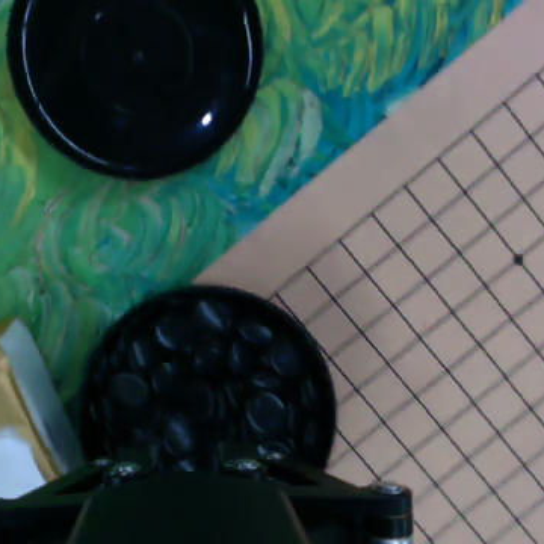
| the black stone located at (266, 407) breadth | 2 cm |
